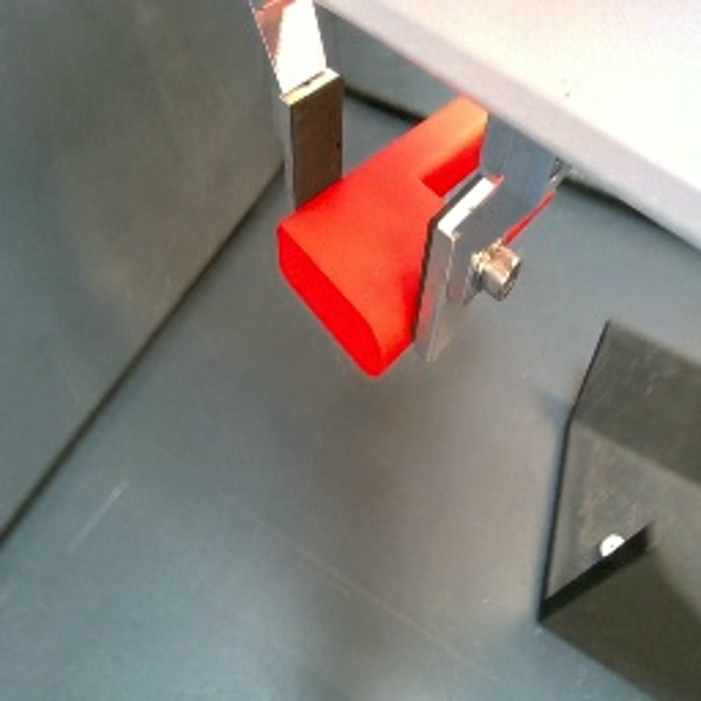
(1) Is the surface at (138, 428) nearer the camera than the surface at (535, 305), or is it the reverse?
(A) the surface at (138, 428) (B) the surface at (535, 305)
Solution: (A) the surface at (138, 428)
(2) Is the surface at (91, 338) nearer the camera than the surface at (505, 332), or is it the reverse?
(A) the surface at (505, 332) (B) the surface at (91, 338)
Solution: (B) the surface at (91, 338)
(3) Is the surface at (332, 149) nearer the camera than the surface at (685, 502), or is it the reverse?
(A) the surface at (332, 149) (B) the surface at (685, 502)
Solution: (A) the surface at (332, 149)
(4) Estimate the camera's range to the surface at (606, 135).
(A) 5.9 centimeters (B) 3.9 centimeters
Solution: (A) 5.9 centimeters
